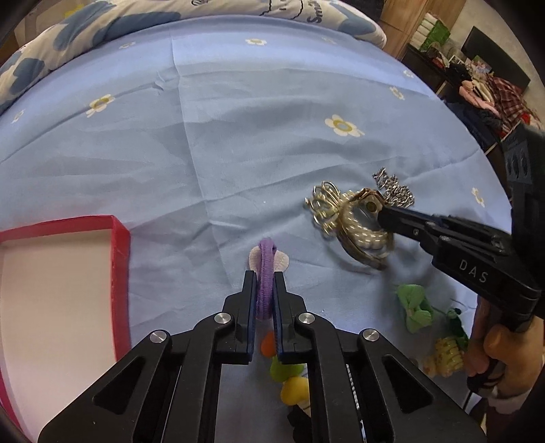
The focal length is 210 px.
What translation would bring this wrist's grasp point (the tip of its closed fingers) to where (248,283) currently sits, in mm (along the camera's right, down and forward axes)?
(-8, -4, -22)

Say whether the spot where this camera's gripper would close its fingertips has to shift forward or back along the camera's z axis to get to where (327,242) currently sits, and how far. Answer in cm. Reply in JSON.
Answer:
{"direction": "forward", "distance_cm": 2.9}

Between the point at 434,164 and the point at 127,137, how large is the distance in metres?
0.42

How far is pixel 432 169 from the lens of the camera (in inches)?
9.38

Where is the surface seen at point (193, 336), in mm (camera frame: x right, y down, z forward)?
(-25, 41, 67)

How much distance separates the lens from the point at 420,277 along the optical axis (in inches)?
6.09

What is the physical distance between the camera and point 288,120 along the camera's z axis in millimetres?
212

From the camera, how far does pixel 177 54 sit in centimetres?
26.0

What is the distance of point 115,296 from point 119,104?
9.44 inches

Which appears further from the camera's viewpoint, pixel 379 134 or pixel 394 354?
pixel 379 134

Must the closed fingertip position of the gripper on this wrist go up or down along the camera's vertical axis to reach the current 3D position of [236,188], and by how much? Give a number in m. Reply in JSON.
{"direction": "up", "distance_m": 0.063}

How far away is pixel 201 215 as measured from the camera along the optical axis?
0.15 metres

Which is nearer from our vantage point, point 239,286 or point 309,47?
point 239,286

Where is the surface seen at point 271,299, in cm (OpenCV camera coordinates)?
(0.5, 4.3, 11.3)

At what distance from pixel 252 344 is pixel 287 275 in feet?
0.25

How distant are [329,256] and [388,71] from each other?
2.140 ft

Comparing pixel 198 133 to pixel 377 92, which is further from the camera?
pixel 377 92

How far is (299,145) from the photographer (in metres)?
0.20

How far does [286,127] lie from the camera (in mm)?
207

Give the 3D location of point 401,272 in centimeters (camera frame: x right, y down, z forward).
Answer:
(12.4, 4.4, 15.5)

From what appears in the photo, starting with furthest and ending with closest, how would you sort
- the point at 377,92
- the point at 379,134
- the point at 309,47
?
the point at 309,47 → the point at 377,92 → the point at 379,134

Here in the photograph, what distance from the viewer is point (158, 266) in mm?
131

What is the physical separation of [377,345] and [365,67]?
59.3cm

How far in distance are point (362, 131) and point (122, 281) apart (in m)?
0.30

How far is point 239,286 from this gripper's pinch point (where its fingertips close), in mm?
17

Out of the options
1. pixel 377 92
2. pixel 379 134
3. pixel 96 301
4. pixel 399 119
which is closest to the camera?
pixel 96 301

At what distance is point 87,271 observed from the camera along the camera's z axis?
0.12 m
